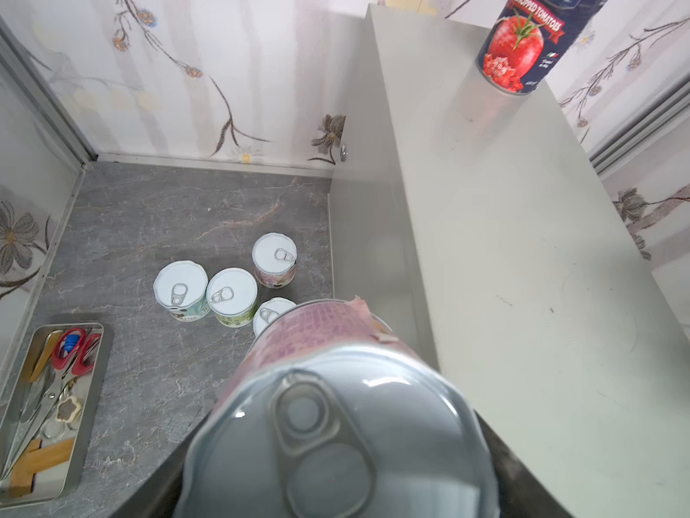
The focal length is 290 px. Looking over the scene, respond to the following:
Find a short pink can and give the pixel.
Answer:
(323, 404)

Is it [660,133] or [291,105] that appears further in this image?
[660,133]

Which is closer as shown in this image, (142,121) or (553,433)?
(553,433)

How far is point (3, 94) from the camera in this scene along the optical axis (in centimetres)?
43.1

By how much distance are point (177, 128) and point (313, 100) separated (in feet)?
0.908

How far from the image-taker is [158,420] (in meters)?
0.415

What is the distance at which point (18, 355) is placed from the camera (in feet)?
1.374

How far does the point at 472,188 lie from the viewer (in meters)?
0.239

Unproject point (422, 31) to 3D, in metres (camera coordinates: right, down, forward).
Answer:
(0.088, -0.242, 0.327)

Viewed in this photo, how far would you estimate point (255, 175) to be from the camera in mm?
628

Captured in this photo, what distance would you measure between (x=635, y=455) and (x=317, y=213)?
54.0 cm

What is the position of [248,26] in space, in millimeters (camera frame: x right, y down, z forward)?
(-148, -335, 440)

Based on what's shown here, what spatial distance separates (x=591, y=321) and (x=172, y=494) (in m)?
0.258

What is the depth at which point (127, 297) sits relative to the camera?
474 millimetres

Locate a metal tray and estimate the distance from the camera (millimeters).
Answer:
(45, 417), 386 millimeters

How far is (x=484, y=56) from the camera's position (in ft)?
1.016

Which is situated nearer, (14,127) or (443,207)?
(443,207)

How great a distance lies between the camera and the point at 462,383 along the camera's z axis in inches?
6.60
